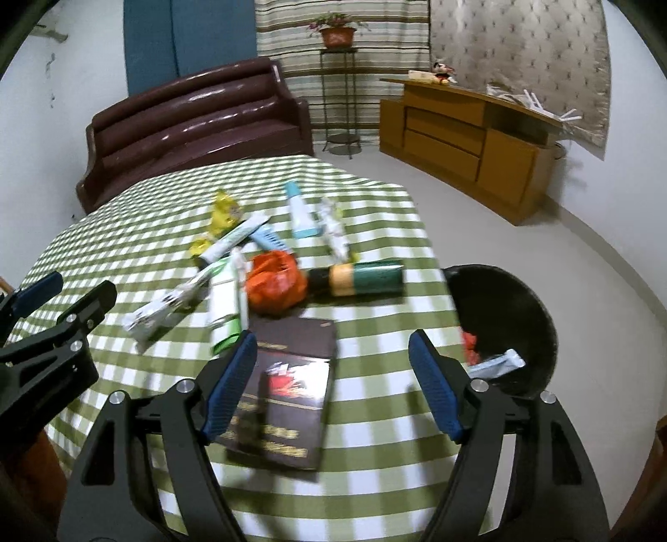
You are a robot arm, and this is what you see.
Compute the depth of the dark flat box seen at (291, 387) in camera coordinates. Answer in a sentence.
The dark flat box seen at (291, 387) sits about 11.8 cm away.
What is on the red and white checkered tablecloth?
The checkered tablecloth is green and white, not red; it holds tubes, packets and a dark flat box, among other things.
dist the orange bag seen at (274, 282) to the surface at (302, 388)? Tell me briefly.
Just about 6.5 cm.
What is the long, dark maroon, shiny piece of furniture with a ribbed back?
It is a sofa.
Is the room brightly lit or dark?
The room is brightly lit, with the objects on the table easy to see.
